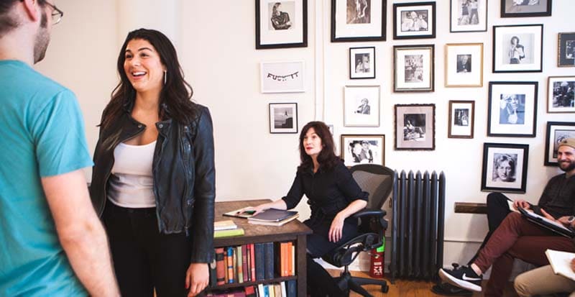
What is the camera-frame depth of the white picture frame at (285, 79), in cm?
334.0
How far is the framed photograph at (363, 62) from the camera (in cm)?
326.8
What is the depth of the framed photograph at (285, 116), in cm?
336.3
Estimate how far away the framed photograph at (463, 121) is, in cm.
318.0
